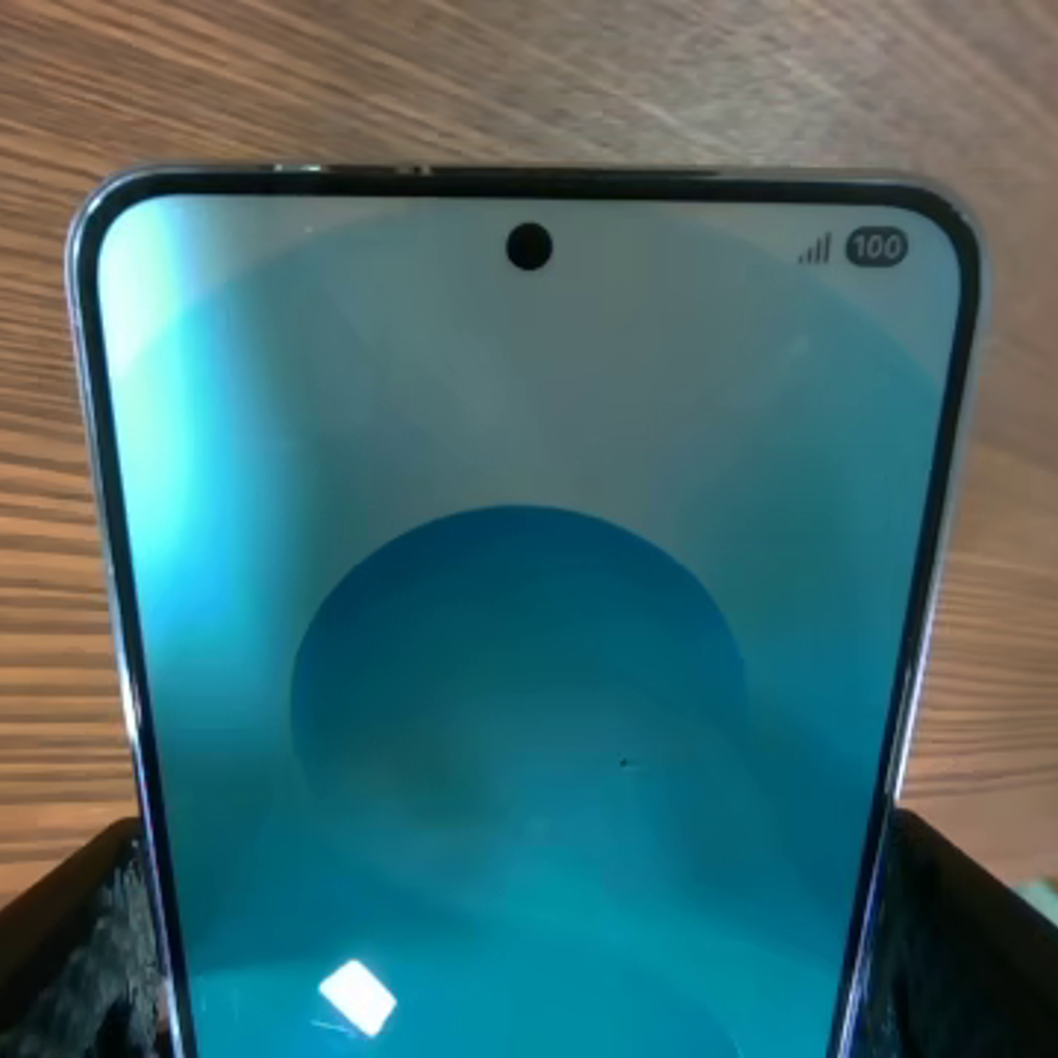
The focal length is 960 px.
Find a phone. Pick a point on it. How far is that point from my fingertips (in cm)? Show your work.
Where the fingertips would meet: at (500, 868), depth ≈ 9.5 cm
Phone: at (524, 412), depth ≈ 7.5 cm
Forward = object depth - fingertip depth = 7.5 - 9.5 = -2.0 cm
Right of the fingertips ≈ 0.2 cm
Down from the fingertips ≈ -4.3 cm
Distance = sqrt(forward^2 + right^2 + down^2) = sqrt((-2.0)^2 + 0.2^2 + (-4.3)^2) = 4.7 cm
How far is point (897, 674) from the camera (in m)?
0.082
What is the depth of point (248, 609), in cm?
7.9
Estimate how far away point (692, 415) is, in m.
0.075
